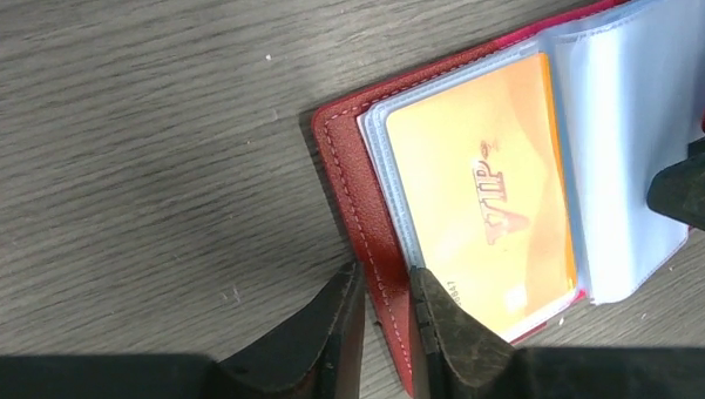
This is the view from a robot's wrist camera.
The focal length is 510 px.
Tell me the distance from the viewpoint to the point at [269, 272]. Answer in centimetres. ~14.2 centimetres.
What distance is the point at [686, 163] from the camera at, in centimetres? ~14.8 centimetres.
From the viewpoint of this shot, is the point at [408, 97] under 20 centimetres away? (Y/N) Y.
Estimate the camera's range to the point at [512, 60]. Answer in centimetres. ~14.1 centimetres.
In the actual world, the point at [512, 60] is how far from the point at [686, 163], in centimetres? ~6.5 centimetres.
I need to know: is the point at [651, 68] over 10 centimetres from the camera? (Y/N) Y.
